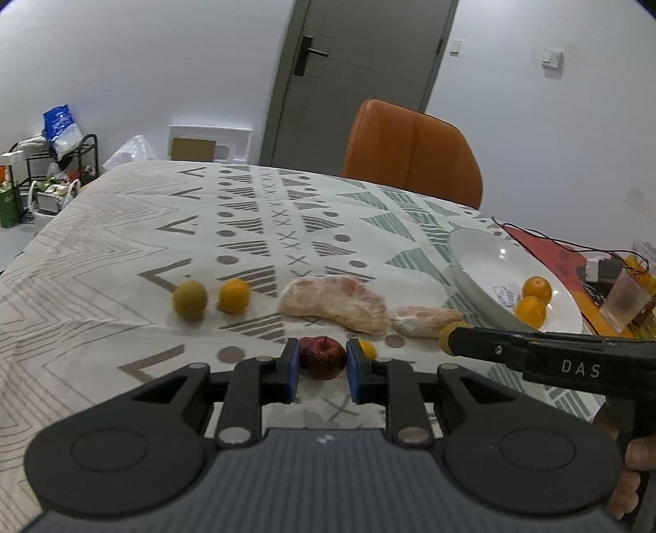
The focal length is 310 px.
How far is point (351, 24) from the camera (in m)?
1.199
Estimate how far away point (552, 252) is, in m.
0.574
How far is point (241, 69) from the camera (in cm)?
126.0
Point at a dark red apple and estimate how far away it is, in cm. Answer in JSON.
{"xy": [322, 354], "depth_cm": 13.8}
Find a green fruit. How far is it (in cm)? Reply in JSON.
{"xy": [190, 297], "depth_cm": 19.2}
